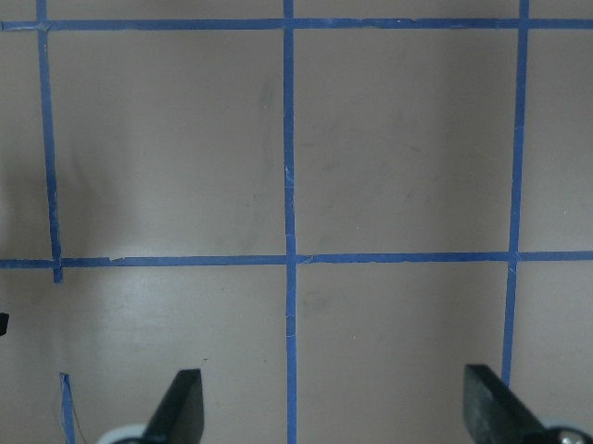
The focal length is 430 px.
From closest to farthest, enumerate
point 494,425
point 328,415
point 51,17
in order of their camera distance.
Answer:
point 494,425, point 51,17, point 328,415

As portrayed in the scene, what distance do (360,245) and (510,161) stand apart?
0.179m

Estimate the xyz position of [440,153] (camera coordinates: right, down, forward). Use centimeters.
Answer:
(14.7, -7.2, 44.7)

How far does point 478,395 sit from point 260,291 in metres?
0.343

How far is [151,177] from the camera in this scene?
44.3 cm

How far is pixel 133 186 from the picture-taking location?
0.444 metres

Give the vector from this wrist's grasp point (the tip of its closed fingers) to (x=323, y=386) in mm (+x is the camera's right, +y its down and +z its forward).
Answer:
(16, 124, 317)

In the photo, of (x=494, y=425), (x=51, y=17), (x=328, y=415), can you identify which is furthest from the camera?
(x=328, y=415)

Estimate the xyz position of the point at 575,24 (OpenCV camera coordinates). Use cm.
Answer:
(28.1, -20.1, 43.3)

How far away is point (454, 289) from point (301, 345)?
0.579ft

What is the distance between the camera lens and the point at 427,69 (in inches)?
17.17

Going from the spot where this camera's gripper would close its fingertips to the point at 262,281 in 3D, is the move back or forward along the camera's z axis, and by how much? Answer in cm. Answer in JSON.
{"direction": "forward", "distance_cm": 30.0}

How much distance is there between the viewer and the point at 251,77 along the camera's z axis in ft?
1.421

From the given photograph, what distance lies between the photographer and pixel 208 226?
1.481 feet

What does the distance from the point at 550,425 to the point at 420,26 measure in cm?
46.5

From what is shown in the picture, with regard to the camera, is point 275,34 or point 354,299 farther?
point 354,299

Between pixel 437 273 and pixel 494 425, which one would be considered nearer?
pixel 494 425

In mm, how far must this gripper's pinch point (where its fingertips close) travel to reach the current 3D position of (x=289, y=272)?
301

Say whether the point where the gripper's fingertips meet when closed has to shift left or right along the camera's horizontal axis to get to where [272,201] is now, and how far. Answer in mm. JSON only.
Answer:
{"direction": "left", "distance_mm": 38}

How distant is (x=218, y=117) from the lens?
43.7 centimetres

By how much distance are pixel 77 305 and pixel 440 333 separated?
0.393 metres

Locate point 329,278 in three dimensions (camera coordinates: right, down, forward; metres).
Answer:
(0.033, 0.061, 0.462)

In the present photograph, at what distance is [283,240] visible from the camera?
1.493 feet

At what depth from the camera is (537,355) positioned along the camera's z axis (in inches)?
18.84

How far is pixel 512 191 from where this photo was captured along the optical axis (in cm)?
45.4

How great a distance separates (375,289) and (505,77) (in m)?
0.256
